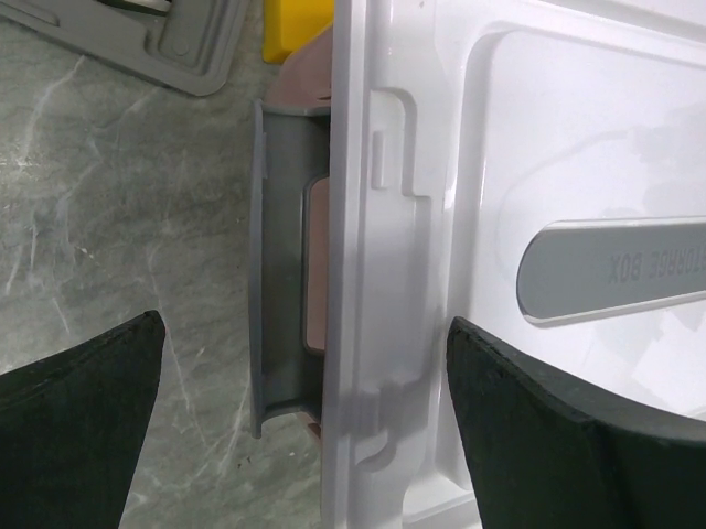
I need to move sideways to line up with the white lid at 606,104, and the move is 10.1 centimeters right.
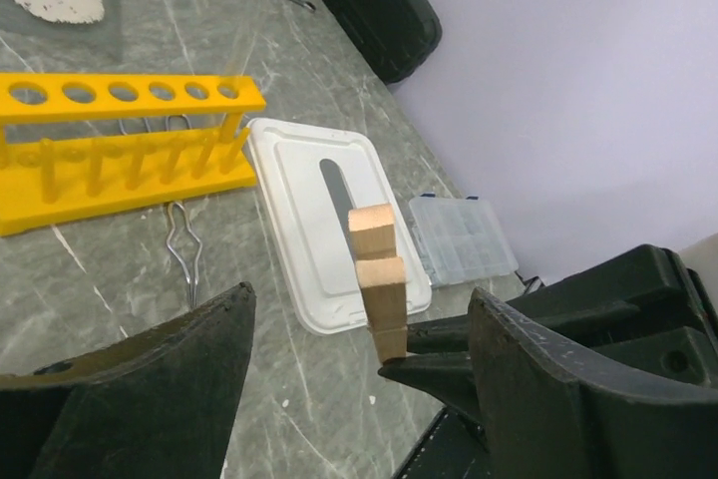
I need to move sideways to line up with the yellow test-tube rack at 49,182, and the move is 25.2 centimeters left.
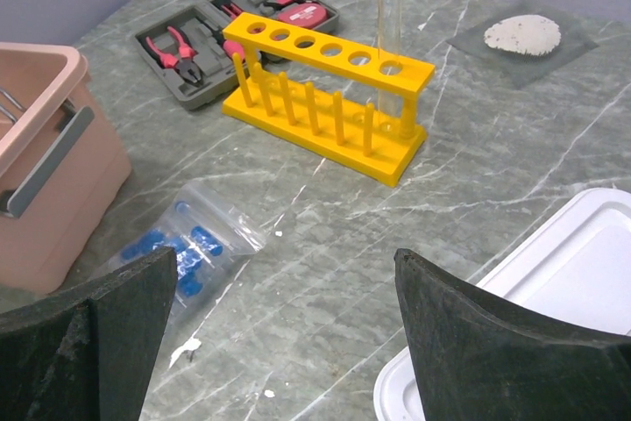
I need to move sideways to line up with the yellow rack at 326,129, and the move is 3.5 centimeters right.
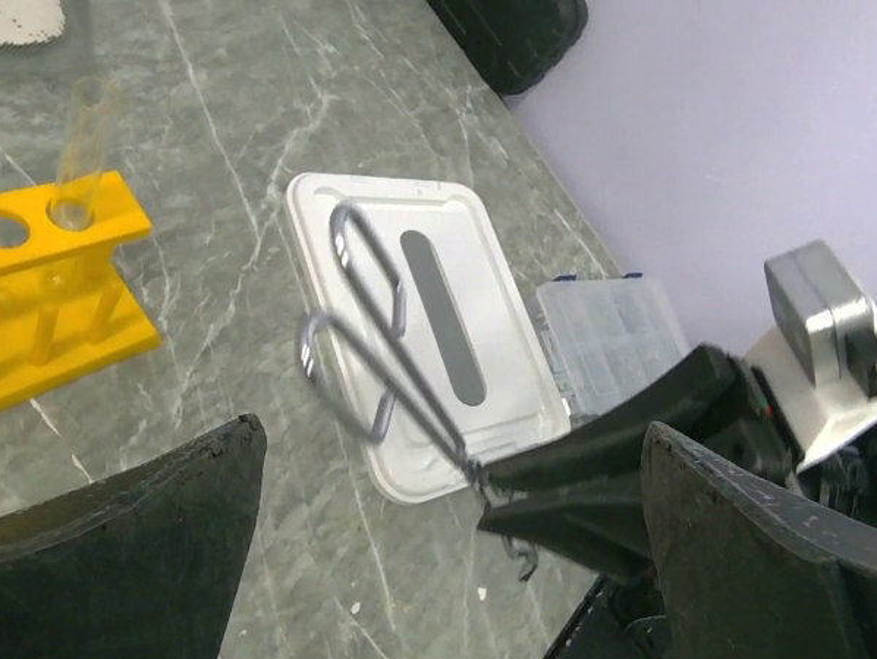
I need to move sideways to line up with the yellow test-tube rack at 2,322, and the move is 26.8 centimeters left.
